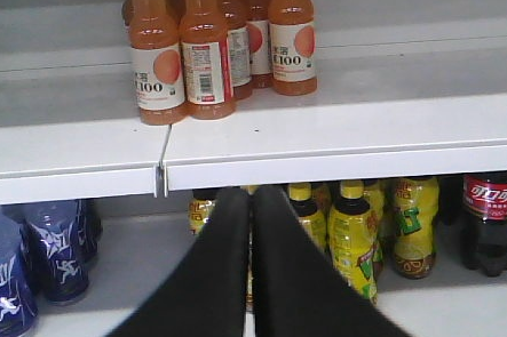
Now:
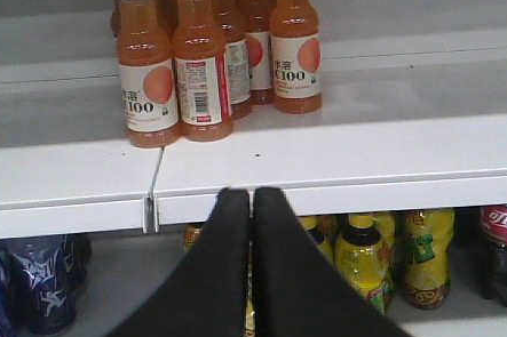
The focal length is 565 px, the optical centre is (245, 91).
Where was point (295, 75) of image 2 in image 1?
[292, 60]
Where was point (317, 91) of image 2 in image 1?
[312, 75]
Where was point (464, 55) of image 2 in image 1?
[450, 44]
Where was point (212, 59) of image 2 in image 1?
[215, 44]
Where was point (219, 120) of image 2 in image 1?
[222, 100]
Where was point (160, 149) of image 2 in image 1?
[168, 125]
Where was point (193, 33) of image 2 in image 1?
[199, 20]
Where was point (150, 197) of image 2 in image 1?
[160, 166]
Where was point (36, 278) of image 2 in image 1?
[52, 247]
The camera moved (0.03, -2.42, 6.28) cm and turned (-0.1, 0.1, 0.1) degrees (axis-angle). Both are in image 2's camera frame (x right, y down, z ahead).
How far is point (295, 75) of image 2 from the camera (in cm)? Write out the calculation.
In image 1: (292, 60)
Lens distortion: small
With the camera's turn undone = (292, 60) rotated by (0.1, -0.1, -0.1) degrees = (291, 59)
Disparity in y = 59 - 75 = -16 px
Pixels from centre = 59 - 91 = -32 px
Depth = (focal length × move down - pixels from centre × move ahead) / disparity = (565 × (-2.42) - (-32) × 6.28) / (-16) = (-1367.3 - (-200.96)) / (-16) = -1166.34 / (-16) = 72.9 cm
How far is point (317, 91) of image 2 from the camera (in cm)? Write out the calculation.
In image 1: (312, 75)
Lens distortion: small
With the camera's turn undone = (312, 75) rotated by (0.1, -0.1, -0.1) degrees = (311, 74)
Disparity in y = 74 - 91 = -17 px
Pixels from centre = 74 - 91 = -17 px
Depth = (focal length × move down - pixels from centre × move ahead) / disparity = (565 × (-2.42) - (-17) × 6.28) / (-17) = (-1367.3 - (-106.76)) / (-17) = -1260.54 / (-17) = 74.1 cm
